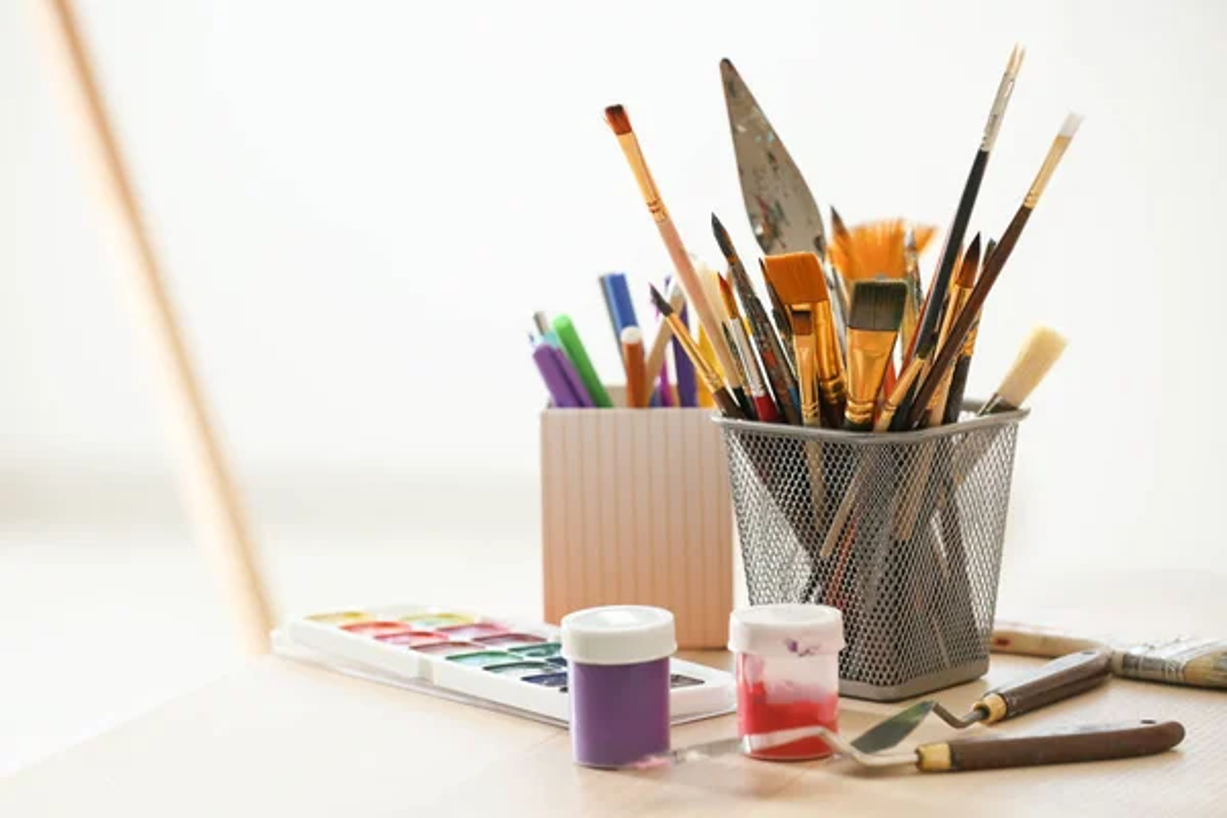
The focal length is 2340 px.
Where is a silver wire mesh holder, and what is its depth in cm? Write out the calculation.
Position in the image: (880, 540)
Edge pixels: (716, 418), (990, 630)
Apparent span = sqrt((990 - 716)**2 + (630 - 418)**2) = 346 px
Physical span ~ 11.5 cm
Distance from the camera = focal length * physical span / apparent span = 2340 * 11.5 / 346 = 77.8 cm
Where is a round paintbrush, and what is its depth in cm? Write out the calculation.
Position in the image: (990, 275)
Edge pixels: (904, 426), (1076, 115)
Apparent span = sqrt((1076 - 904)**2 + (426 - 115)**2) = 355 px
Physical span ~ 11.4 cm
Distance from the camera = focal length * physical span / apparent span = 2340 * 11.4 / 355 = 75.1 cm
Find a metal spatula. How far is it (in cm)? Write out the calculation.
Position in the image: (962, 749)
Edge pixels: (626, 765), (1183, 737)
Apparent span = sqrt((1183 - 626)**2 + (765 - 737)**2) = 558 px
Physical span ~ 16.5 cm
Distance from the camera = focal length * physical span / apparent span = 2340 * 16.5 / 558 = 69.2 cm
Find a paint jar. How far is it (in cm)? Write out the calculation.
Position in the image: (618, 682)
Edge pixels: (614, 765), (622, 606)
Apparent span = sqrt((622 - 614)**2 + (765 - 606)**2) = 159 px
Physical span ~ 4.8 cm
Distance from the camera = focal length * physical span / apparent span = 2340 * 4.8 / 159 = 70.6 cm
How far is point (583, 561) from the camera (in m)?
0.867
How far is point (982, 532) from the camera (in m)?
0.797
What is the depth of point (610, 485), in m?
0.863
